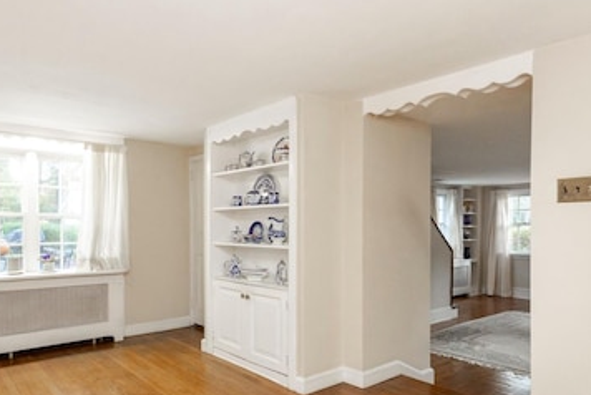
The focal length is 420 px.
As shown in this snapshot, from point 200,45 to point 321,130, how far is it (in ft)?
4.74

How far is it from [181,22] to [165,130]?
8.09ft

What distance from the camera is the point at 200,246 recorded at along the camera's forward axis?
5.26 m

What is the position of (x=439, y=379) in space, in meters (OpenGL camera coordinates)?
(1.26, -1.69, -4.08)

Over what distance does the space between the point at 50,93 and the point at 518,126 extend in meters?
4.22

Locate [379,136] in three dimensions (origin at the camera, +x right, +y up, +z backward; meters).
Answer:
(0.65, 0.49, -3.79)

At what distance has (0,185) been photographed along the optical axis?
3.80 metres

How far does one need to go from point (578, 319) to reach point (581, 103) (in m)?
1.18

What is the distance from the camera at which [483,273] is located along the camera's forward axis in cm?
978

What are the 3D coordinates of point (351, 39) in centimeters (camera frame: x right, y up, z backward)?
(26, 85, -247)

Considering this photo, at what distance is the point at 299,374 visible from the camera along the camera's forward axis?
330cm

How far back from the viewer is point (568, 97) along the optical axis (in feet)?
8.94

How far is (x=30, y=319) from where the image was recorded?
3.74 m

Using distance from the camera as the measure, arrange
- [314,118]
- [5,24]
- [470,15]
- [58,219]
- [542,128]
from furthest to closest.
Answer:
1. [58,219]
2. [314,118]
3. [542,128]
4. [470,15]
5. [5,24]

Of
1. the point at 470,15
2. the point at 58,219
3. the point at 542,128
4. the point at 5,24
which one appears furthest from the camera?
the point at 58,219

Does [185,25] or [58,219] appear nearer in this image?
[185,25]

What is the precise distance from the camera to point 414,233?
13.3ft

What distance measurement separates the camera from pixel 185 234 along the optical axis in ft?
17.2

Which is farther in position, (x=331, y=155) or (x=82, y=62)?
(x=331, y=155)

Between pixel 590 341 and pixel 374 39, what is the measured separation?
6.61 ft

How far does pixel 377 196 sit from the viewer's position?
3753mm

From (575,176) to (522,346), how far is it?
141 inches
